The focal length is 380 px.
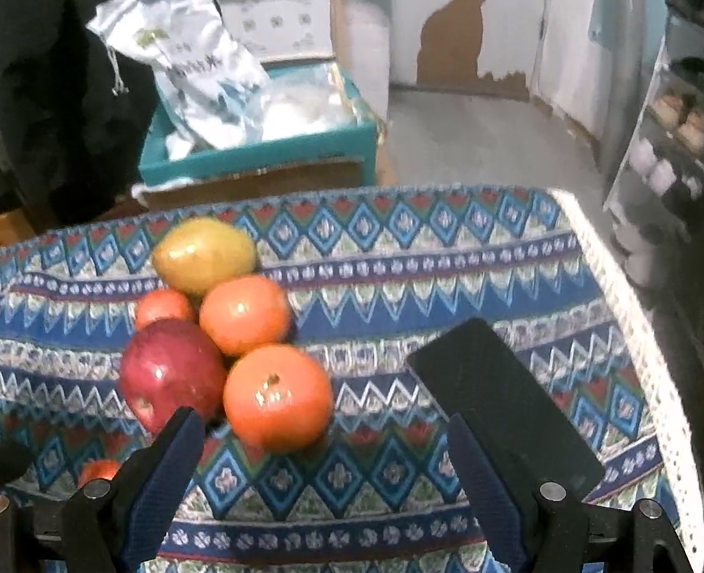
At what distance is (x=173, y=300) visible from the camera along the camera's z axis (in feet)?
0.83

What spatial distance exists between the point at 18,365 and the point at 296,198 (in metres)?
0.30

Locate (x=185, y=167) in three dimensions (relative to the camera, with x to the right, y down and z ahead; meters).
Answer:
(-0.230, -0.172, 0.477)

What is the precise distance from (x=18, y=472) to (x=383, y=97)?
1.23 metres

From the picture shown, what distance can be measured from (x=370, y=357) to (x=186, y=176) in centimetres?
39.0

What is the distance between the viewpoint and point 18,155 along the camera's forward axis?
1.428 ft

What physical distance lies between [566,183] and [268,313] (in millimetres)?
1220

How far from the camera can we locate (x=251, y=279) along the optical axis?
0.808 ft

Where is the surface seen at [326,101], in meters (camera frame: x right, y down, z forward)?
(-0.033, -0.275, 0.514)

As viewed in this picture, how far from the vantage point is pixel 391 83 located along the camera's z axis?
1508 millimetres

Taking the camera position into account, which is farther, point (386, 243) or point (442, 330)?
point (386, 243)

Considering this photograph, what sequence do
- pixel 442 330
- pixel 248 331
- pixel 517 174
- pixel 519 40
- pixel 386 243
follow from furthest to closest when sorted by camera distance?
pixel 519 40
pixel 517 174
pixel 386 243
pixel 442 330
pixel 248 331

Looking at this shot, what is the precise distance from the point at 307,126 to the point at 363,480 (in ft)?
1.59

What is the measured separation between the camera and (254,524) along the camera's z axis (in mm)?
190

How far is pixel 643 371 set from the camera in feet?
0.75

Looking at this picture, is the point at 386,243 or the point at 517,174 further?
the point at 517,174

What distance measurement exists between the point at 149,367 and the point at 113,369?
10.0 cm

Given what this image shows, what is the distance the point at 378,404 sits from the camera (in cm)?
25.0

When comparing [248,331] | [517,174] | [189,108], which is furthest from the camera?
[517,174]

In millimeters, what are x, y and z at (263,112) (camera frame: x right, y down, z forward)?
(-130, -267, 523)

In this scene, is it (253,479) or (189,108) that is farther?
(189,108)

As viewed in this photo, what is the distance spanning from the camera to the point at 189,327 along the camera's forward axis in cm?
21.6

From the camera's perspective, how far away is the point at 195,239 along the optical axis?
25.8 cm
